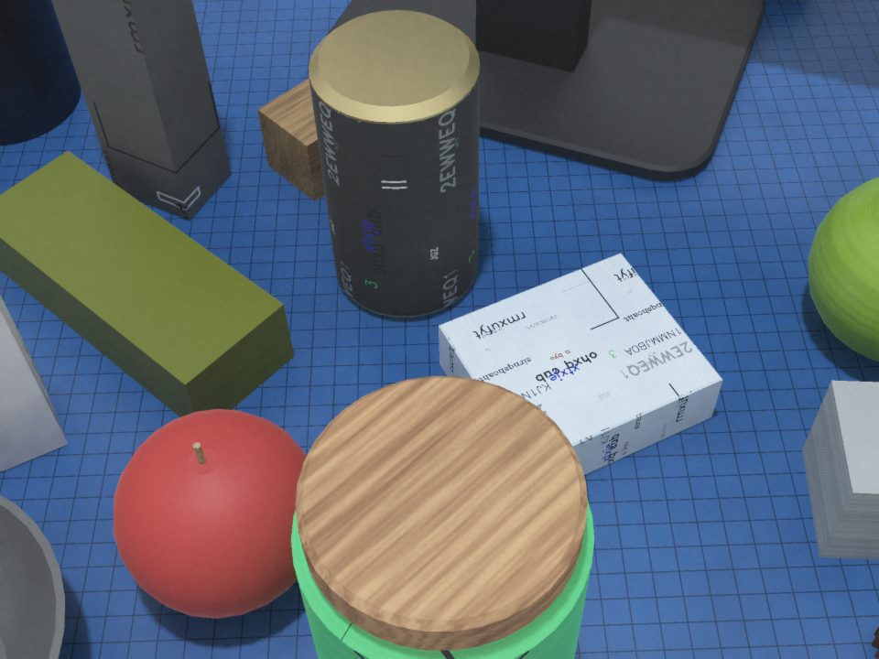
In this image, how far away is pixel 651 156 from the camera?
560mm

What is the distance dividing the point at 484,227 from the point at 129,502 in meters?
0.23

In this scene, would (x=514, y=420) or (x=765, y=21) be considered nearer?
(x=514, y=420)

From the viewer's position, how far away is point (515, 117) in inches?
22.84

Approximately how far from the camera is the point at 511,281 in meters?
0.53

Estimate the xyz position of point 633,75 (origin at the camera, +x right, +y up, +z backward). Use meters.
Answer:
(0.102, 0.133, -0.599)

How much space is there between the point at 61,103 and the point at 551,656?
42.4cm

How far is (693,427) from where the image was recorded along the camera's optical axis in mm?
474

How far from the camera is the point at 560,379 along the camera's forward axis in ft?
1.49

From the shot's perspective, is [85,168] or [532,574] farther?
[85,168]

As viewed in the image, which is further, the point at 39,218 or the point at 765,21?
the point at 765,21

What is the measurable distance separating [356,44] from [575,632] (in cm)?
24.2

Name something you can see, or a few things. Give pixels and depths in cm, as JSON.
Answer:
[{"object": "box", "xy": [589, 360], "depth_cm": 46.1}, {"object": "jar", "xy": [442, 527], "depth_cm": 28.0}]

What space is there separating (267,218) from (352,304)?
7.0 centimetres

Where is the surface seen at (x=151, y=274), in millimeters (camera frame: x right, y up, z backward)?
(-122, 24, -484)

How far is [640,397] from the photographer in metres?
0.45

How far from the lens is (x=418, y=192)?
44.9 centimetres

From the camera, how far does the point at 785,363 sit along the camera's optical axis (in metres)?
0.49
